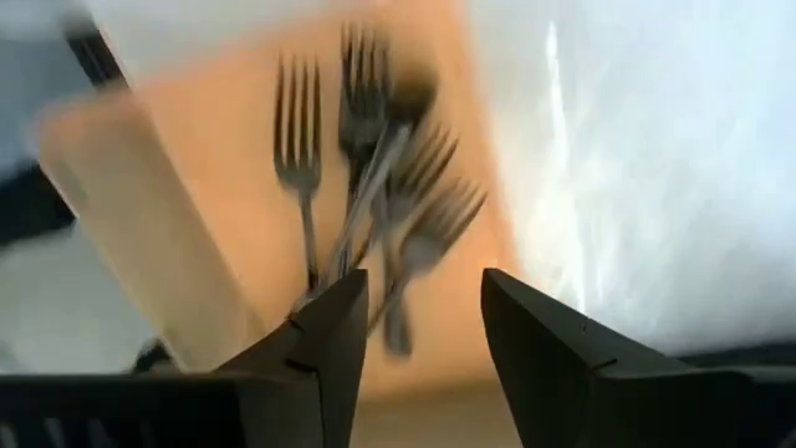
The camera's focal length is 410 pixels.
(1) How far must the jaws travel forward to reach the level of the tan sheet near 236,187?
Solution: 13.8 cm
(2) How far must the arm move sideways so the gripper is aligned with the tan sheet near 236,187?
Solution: left 10.6 cm
